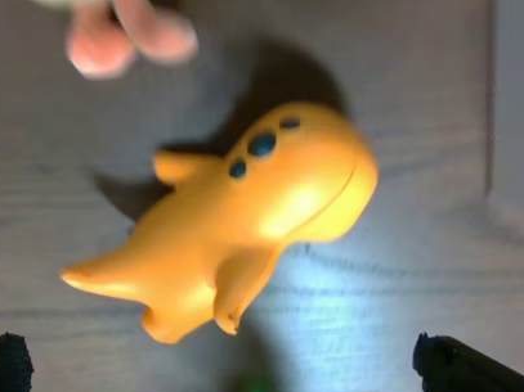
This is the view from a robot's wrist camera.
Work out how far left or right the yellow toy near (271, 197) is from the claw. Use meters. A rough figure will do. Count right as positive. 0.02
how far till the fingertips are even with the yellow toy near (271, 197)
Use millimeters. 90
